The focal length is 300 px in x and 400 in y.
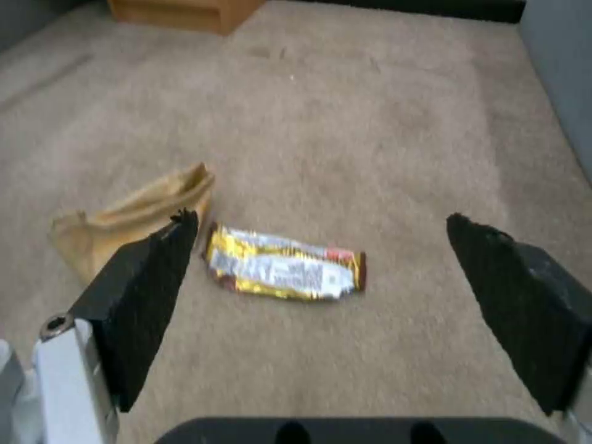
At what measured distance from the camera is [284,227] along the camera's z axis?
43.4cm

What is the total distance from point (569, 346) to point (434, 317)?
29.8 cm

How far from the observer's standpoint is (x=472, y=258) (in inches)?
4.27

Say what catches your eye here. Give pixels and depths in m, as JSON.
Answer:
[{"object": "paper bag", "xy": [132, 213], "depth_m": 0.384}, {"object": "wrapper", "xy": [285, 272], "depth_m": 0.377}]

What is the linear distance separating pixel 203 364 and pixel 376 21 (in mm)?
943

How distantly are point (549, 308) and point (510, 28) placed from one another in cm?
111.1

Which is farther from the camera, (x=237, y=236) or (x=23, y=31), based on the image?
(x=23, y=31)

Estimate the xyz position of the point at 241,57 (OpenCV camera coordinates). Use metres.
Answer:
(-0.146, -0.328, 0.798)

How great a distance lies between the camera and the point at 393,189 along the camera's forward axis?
48.0cm

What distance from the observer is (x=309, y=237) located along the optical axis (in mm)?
423

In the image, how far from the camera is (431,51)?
812mm

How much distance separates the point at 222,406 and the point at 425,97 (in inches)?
24.07

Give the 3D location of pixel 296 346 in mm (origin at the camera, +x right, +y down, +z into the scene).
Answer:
(0, 102, 330)

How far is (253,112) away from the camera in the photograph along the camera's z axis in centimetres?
62.7

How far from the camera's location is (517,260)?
8.8 centimetres

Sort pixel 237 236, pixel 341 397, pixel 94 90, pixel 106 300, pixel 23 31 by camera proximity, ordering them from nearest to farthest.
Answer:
1. pixel 106 300
2. pixel 341 397
3. pixel 237 236
4. pixel 94 90
5. pixel 23 31

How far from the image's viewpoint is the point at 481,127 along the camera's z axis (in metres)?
0.58
